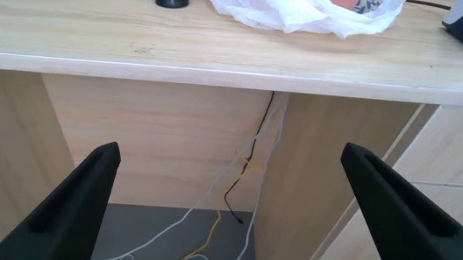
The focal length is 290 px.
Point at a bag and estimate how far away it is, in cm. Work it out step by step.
Position in the image: (288, 16)
Edge pixels: (236, 19), (394, 19)
Size in pixels = 394 - 236 = 158 px
Real size ≈ 19.6 cm
Distance from the camera = focal length * real size / size in pixels = 290 * 19.6 / 158 = 36.0 cm
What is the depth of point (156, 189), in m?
1.199
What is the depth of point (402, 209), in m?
0.091
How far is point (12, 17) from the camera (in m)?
0.366
